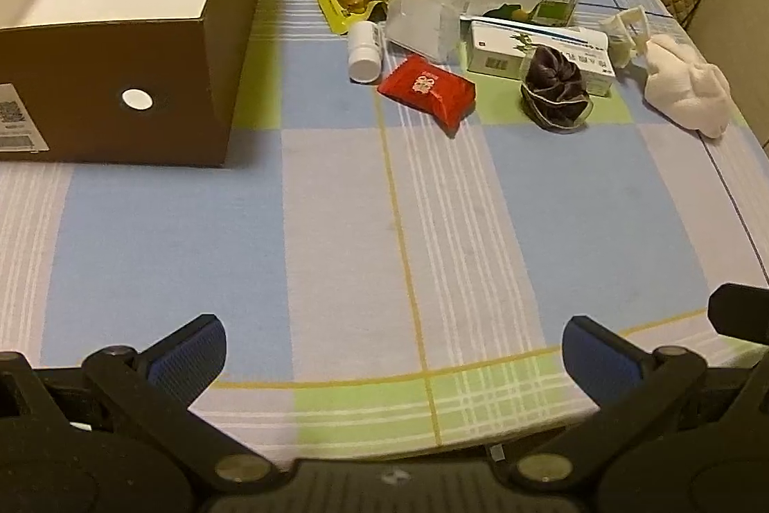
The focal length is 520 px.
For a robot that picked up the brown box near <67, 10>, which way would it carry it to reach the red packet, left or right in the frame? Right.
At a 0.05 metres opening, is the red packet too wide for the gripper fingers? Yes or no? No.
